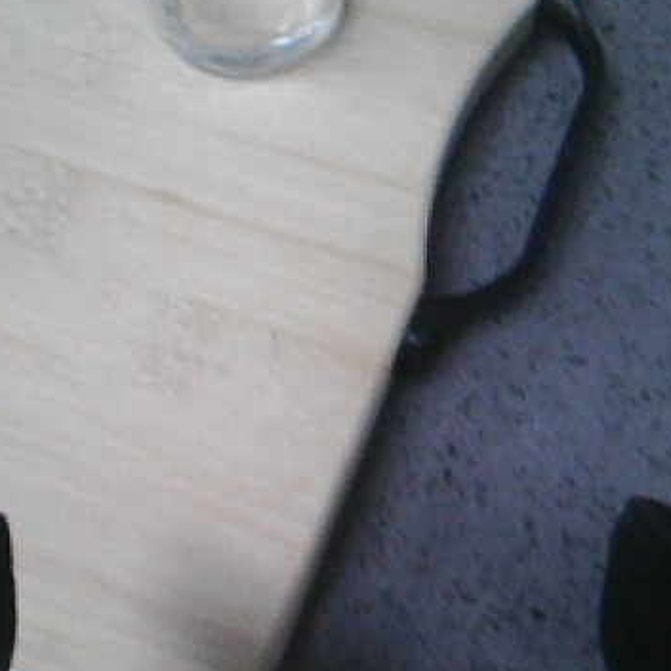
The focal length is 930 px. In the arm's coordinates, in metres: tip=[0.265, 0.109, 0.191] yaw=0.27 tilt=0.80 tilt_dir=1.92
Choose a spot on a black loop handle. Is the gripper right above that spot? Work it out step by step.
Black loop handle: at (439, 315)
Going straight down, the gripper lands at: (358, 638)
Offset right in the picture ≈ 0.020 m
Offset up in the picture ≈ 0.060 m
Picture right, in the arm's axes = (cos(yaw), sin(yaw)) = (cos(0.27), sin(0.27)) = (0.964, 0.267)
Picture up, in the arm's axes = (-sin(yaw), cos(yaw)) = (-0.267, 0.964)
Move = offset right × picture right + offset up × picture up = 0.020 × (0.964, 0.267) + 0.060 × (-0.267, 0.964) = (0.003, 0.063) m
New position = tip + move = (0.265, 0.109) + (0.003, 0.063) = (0.268, 0.172) m
Distance to move = √(0.003² + 0.063²) = 0.063 m
Lined up (within 0.02 m)? 0.063 ≥ 0.02, so no
